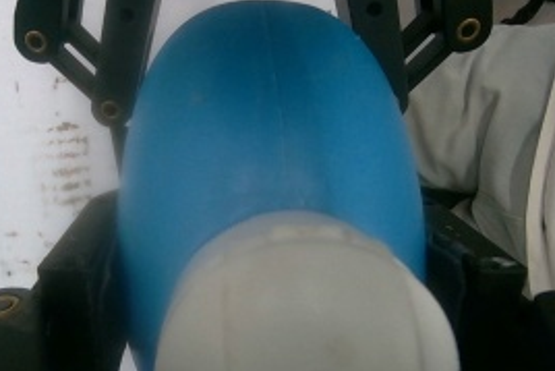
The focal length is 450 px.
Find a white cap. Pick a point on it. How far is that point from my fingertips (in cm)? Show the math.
Where the fingertips would meet: at (253, 235), depth ≈ 11.4 cm
White cap: at (307, 363), depth ≈ 4.9 cm
Ahead = object depth - fingertip depth = 4.9 - 11.4 = -6.5 cm
Right of the fingertips ≈ 0.0 cm
Down from the fingertips ≈ 1.0 cm
Total distance = √(ahead² + right² + down²) = √((-6.5)² + 0.0² + 1.0²) = 6.6 cm
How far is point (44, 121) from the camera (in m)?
0.338
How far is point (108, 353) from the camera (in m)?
0.076
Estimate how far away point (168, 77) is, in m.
0.076
